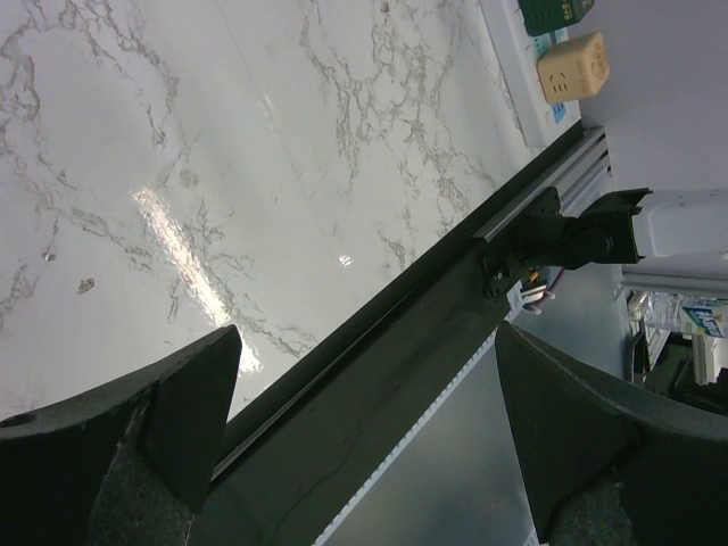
Give me the range from the camera to pixel column 150, row 369.
a) 0.06 m
b) 0.10 m
b) 0.10 m
Can you tell how far pixel column 581, row 156 is from the camera?
a) 0.69 m
b) 0.10 m
c) 0.37 m
d) 0.20 m
a) 0.69 m
I'd like the distance from the camera to pixel column 350, row 231.
a) 0.24 m
b) 0.40 m
b) 0.40 m
In terms of depth, which comes first from the camera: pixel column 560, row 140 or pixel column 441, row 394?
a) pixel column 560, row 140
b) pixel column 441, row 394
b) pixel column 441, row 394
Looking at this photo, what's the depth of pixel column 586, row 44?
a) 0.50 m
b) 0.15 m
c) 0.27 m
a) 0.50 m
What is the distance between pixel column 350, row 231 and pixel column 441, row 394, measured point to point?
a) 0.48 m
b) 0.22 m
b) 0.22 m
